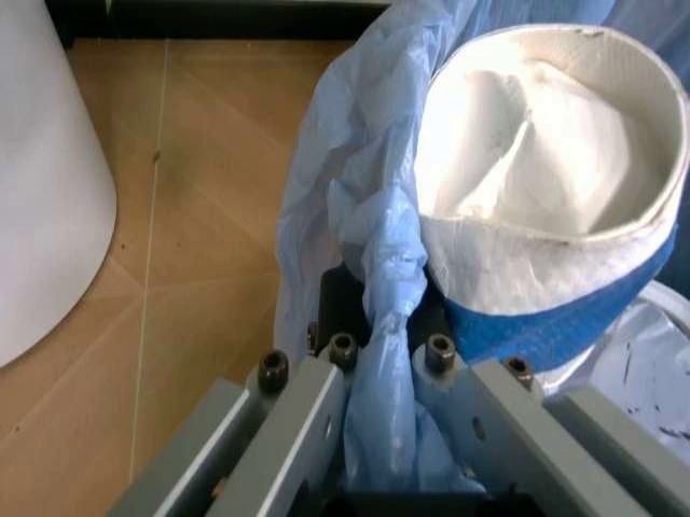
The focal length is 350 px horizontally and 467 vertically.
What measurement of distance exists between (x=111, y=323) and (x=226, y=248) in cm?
16.5

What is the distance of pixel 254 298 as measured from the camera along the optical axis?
1.620 ft

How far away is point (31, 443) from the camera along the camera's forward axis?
387 mm

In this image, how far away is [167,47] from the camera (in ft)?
2.27

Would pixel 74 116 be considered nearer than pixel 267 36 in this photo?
Yes

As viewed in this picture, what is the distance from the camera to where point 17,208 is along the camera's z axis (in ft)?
1.13

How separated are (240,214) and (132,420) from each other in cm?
25.7

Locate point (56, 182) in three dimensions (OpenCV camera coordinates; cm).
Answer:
(-31.3, -6.4, 38.0)

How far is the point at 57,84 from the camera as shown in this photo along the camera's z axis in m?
0.38

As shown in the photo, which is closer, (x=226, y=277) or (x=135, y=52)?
(x=226, y=277)

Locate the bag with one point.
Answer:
(377, 280)

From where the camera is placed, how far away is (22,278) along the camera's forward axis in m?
0.37

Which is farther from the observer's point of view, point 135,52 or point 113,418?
point 135,52

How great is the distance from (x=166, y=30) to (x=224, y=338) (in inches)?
20.41

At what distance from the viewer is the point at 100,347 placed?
439 mm

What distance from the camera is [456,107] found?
0.508 feet

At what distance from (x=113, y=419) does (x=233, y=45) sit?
570 millimetres

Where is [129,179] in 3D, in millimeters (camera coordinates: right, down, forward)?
(-335, -96, 550)
